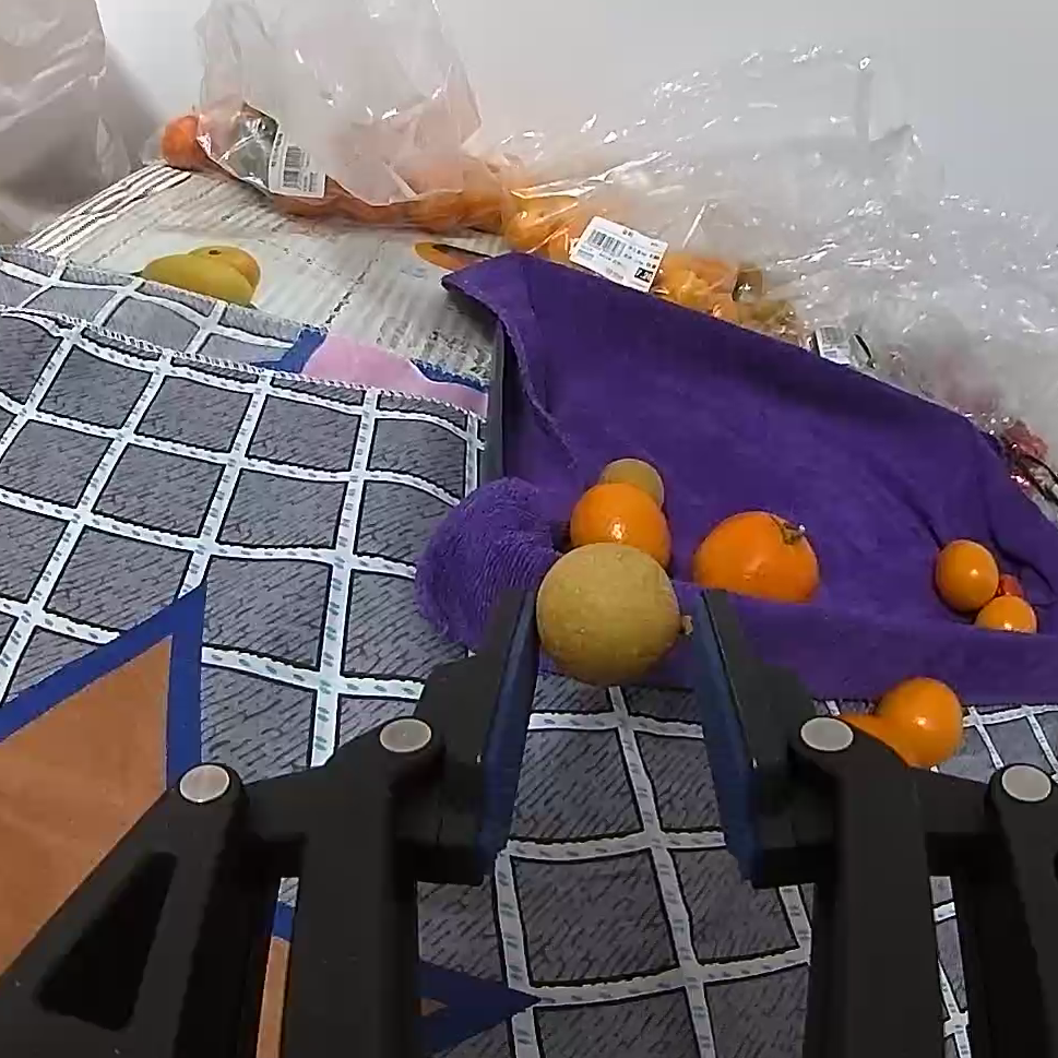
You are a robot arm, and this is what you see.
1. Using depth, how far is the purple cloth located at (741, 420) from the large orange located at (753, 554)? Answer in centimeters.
I'd say 15.1 cm.
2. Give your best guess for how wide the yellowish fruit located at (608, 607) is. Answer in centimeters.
Close to 2.4 cm.
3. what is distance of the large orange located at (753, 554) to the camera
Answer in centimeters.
The large orange located at (753, 554) sits about 20.9 cm away.
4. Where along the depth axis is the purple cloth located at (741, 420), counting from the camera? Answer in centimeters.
Somewhere near 35.1 cm.
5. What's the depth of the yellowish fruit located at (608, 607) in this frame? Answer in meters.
Approximately 0.107 m.
